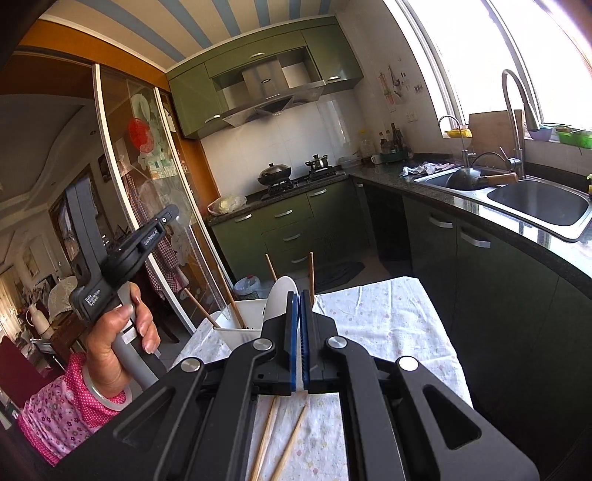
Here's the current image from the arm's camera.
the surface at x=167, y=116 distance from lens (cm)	155
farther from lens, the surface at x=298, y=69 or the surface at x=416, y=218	surface at x=298, y=69
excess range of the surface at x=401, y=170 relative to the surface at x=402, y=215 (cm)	23
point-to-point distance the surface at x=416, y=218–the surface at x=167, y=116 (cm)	205
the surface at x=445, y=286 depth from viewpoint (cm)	75
